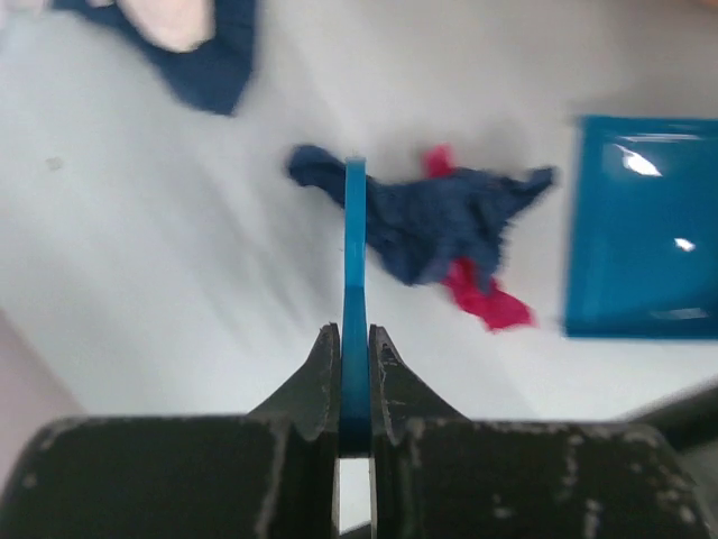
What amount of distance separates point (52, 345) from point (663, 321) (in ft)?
1.320

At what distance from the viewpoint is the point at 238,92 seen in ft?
0.792

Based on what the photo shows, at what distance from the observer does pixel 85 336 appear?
298mm

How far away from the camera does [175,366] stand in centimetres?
30.0

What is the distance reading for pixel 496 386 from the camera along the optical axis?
288 mm

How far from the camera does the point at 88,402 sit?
31.3 cm

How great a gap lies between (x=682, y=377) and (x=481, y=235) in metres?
0.172

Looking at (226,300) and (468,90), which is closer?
(468,90)

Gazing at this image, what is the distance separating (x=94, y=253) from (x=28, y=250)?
0.045m

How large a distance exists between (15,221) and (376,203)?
0.769 feet

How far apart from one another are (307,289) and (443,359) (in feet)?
0.325

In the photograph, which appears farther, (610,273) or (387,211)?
(610,273)

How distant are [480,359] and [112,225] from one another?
0.249 m

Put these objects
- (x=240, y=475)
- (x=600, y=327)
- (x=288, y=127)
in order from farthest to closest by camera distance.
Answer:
(x=600, y=327), (x=288, y=127), (x=240, y=475)

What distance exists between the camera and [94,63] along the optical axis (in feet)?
0.811

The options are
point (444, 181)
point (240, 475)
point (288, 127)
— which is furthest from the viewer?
point (288, 127)

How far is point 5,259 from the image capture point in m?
0.286

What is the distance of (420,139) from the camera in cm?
24.7

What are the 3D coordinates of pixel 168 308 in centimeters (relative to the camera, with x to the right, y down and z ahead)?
(-12.8, 2.3, 28.8)

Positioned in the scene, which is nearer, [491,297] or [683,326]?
[491,297]

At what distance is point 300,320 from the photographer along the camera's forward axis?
0.932 ft

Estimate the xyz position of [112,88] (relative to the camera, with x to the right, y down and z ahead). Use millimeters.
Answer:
(-144, -107, 250)

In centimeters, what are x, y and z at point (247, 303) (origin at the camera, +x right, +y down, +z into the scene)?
(-7.5, 2.0, 28.3)
